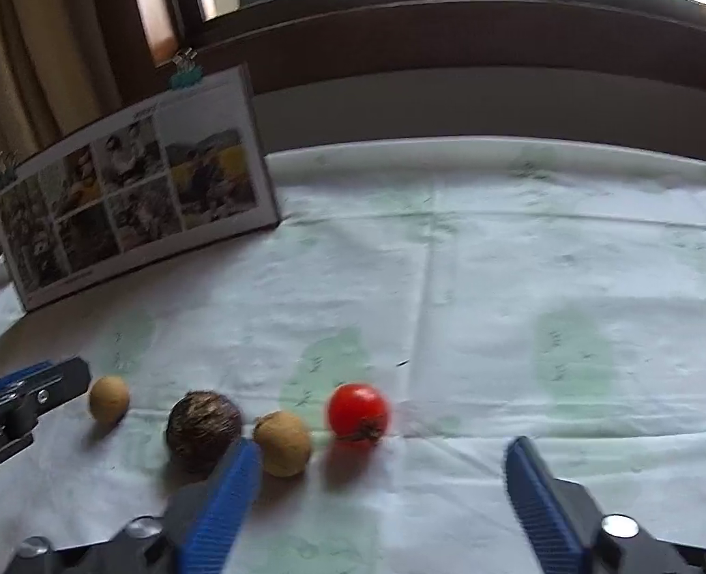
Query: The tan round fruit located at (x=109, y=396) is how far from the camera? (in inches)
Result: 7.8 inches.
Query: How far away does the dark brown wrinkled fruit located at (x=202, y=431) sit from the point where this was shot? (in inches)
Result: 6.6 inches.
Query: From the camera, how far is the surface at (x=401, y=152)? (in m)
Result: 0.378 metres.
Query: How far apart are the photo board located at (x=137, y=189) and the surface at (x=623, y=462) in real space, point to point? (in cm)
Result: 38.3 centimetres.
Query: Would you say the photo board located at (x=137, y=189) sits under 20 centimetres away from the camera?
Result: No.
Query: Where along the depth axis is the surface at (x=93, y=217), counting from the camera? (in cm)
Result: 32.3 centimetres.
